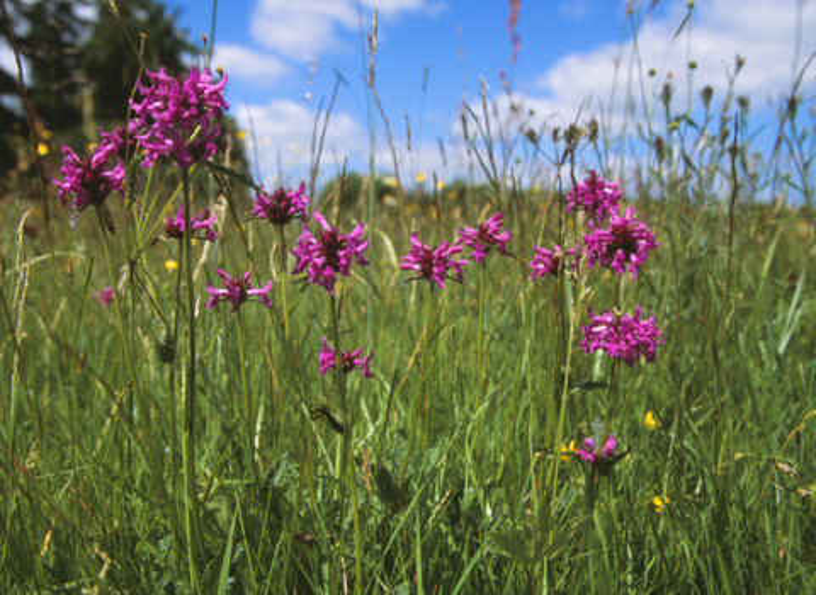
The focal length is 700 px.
Input: Give the depth of the thin stalk at (x=189, y=396) relative to the camera. No need to be exact.
Output: 28 cm
Input: how far away is the clump of flowers at (x=179, y=116) from the thin stalk at (x=189, y=396)
No need to be exact.
Output: 11 cm
Input: Give me the width of the pink flower spike at (x=328, y=254), please. No need to be exact.
Output: 4 cm
Input: Does the clump of flowers at (x=179, y=116) have a width larger than 5 cm? Yes or no?
Output: no
